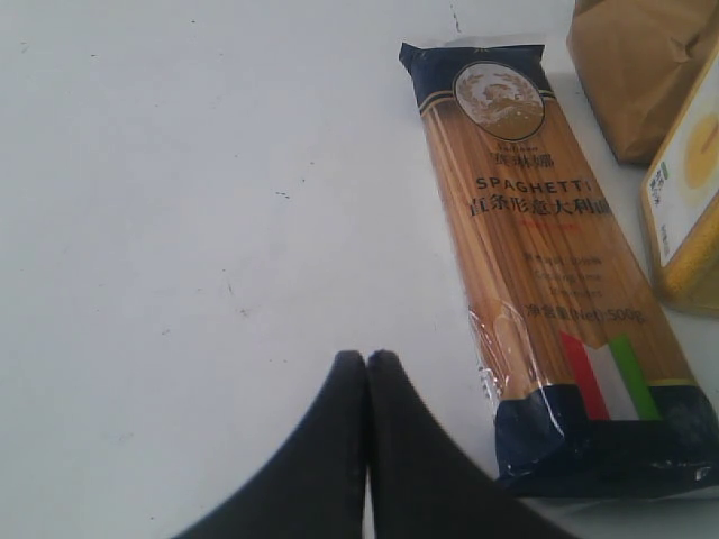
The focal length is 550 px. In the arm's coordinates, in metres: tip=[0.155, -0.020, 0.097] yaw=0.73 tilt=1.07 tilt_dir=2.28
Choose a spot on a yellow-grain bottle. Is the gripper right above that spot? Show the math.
Yellow-grain bottle: pixel (691, 213)
Where the gripper would land: (350, 531)
Gap right in the image ≈ 0.137 m
Gap up in the image ≈ 0.104 m
Image right, in the arm's axes = (cos(yaw), sin(yaw)) = (cos(0.73), sin(0.73)) = (0.745, 0.667)
Image up, in the arm's axes = (-sin(yaw), cos(yaw)) = (-0.667, 0.745)
Move = gap right * image right + gap up * image up = 0.137 * (0.745, 0.667) + 0.104 * (-0.667, 0.745) = (0.033, 0.169) m
Target = tip + move = (0.155, -0.020) + (0.033, 0.169) = (0.188, 0.149) m
Length of the move = sqrt(0.033^2 + 0.169^2) = 0.172 m
Lined up (within 0.02 m)? 0.172 >= 0.02, so no
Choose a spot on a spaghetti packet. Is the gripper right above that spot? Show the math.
Spaghetti packet: pixel (540, 281)
Where the gripper would land: (350, 531)
Gap right in the image ≈ 0.068 m
Gap up in the image ≈ 0.069 m
Image right, in the arm's axes = (cos(yaw), sin(yaw)) = (cos(0.73), sin(0.73)) = (0.745, 0.667)
Image up, in the arm's axes = (-sin(yaw), cos(yaw)) = (-0.667, 0.745)
Move = gap right * image right + gap up * image up = 0.068 * (0.745, 0.667) + 0.069 * (-0.667, 0.745) = (0.005, 0.097) m
Target = tip + move = (0.155, -0.020) + (0.005, 0.097) = (0.160, 0.077) m
Length of the move = sqrt(0.005^2 + 0.097^2) = 0.097 m
Lined up (within 0.02 m)? 0.097 >= 0.02, so no
